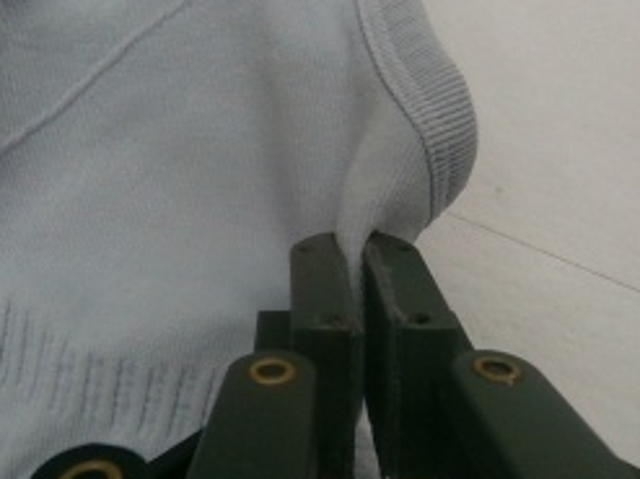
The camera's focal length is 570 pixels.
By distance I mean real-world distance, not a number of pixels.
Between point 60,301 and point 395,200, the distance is 87 mm.
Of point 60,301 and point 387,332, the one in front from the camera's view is point 387,332.
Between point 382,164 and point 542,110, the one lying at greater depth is point 542,110.
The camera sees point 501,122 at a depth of 183 mm.
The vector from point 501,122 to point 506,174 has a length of 20 mm.
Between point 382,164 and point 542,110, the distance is 92 mm.
